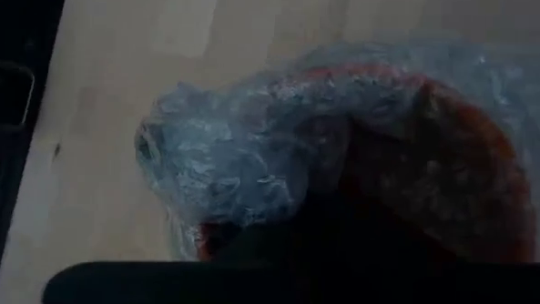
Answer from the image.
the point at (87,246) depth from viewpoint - 21 centimeters
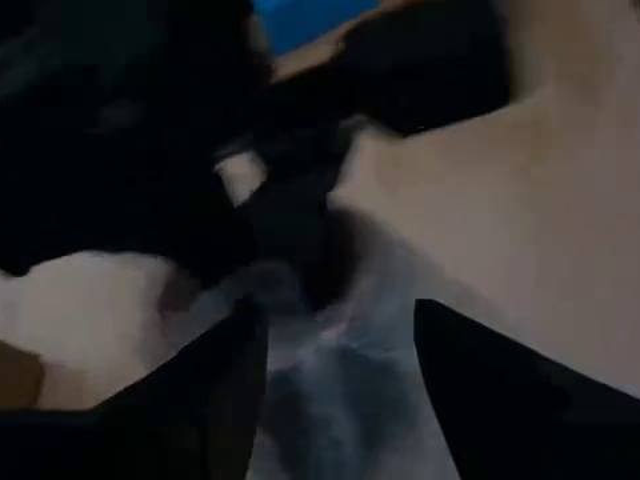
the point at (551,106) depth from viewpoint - 31 centimeters
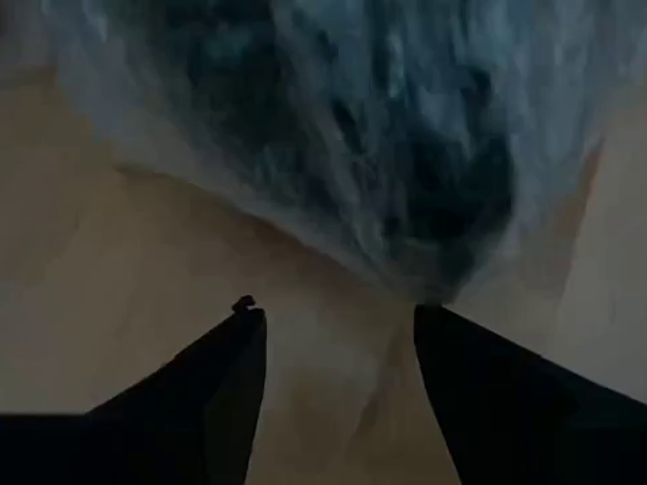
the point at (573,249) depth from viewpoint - 15 centimeters
